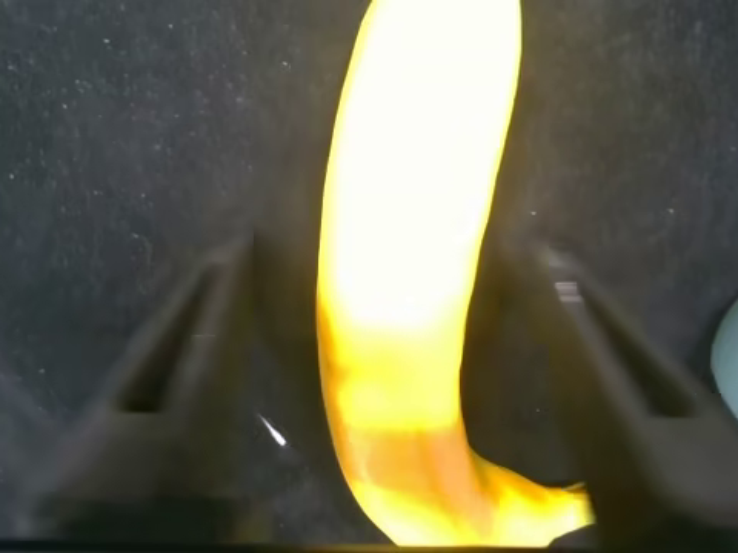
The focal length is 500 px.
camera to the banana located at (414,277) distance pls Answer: I'd estimate 109 millimeters.
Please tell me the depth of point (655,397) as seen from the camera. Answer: I'd estimate 88 millimeters.
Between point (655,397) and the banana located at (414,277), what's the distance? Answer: ~50 millimeters
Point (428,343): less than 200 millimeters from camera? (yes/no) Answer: yes
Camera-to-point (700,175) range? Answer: 132 millimeters.
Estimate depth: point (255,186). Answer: About 113 millimeters from the camera.
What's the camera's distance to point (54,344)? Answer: 120 millimeters.
